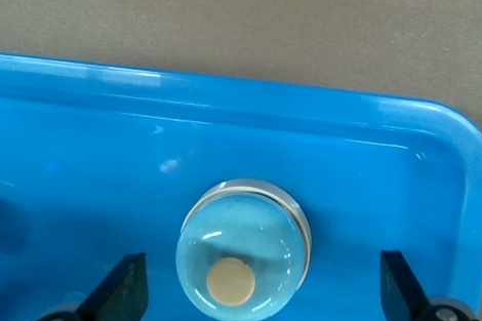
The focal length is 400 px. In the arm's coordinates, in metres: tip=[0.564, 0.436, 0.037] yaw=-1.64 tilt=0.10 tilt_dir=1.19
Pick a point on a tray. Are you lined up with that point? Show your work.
Tray: at (89, 159)
Spot straight below the gripper: (264, 255)
Error right in the picture ≈ -0.094 m
Error up in the picture ≈ 0.035 m
Picture right, in the arm's axes = (cos(yaw), sin(yaw)) = (cos(-1.64), sin(-1.64)) = (-0.069, -0.998)
Picture up, in the arm's axes = (-sin(yaw), cos(yaw)) = (0.998, -0.069)
Move = error right * picture right + error up * picture up = -0.094 * (-0.069, -0.998) + 0.035 * (0.998, -0.069) = (0.041, 0.091) m
New position = tip + move = (0.564, 0.436) + (0.041, 0.091) = (0.605, 0.527) m
Length of the move = sqrt(0.041^2 + 0.091^2) = 0.100 m
Lined up (within 0.02 m)? 0.100 >= 0.02, so no
